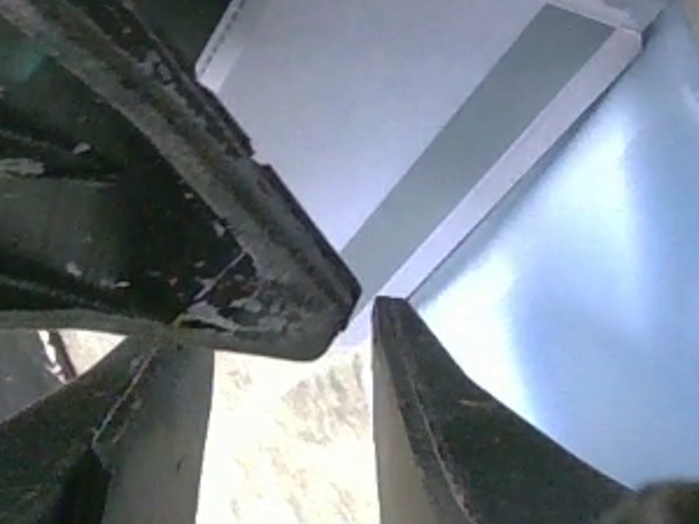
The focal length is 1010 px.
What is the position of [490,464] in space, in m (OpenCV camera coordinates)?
(0.011, 0.016, 0.084)

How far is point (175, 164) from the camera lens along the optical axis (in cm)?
9.5

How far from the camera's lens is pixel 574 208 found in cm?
16.4

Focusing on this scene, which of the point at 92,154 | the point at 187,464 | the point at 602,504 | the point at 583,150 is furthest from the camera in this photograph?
the point at 583,150

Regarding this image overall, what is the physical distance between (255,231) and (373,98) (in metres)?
0.051

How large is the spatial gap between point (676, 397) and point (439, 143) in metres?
0.053

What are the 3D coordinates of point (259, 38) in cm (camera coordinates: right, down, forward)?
(-1.2, -3.1, 13.7)

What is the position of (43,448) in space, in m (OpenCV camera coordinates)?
(-0.027, 0.016, 0.088)

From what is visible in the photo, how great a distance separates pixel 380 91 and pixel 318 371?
0.310ft

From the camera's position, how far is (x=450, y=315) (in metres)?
0.186

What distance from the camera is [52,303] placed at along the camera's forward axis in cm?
11.1

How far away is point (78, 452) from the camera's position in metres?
0.087

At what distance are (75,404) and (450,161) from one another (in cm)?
8.1

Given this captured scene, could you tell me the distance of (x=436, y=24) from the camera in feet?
0.458

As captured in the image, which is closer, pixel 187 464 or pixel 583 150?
pixel 187 464

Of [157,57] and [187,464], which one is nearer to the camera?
[157,57]

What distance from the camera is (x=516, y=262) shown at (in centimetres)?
17.3

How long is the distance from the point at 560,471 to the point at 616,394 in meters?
0.086

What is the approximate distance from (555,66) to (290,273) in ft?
0.212

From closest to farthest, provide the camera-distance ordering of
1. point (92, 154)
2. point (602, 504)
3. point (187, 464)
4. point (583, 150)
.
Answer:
point (602, 504) → point (92, 154) → point (187, 464) → point (583, 150)

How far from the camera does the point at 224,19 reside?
138 mm

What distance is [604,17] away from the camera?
14.7 cm
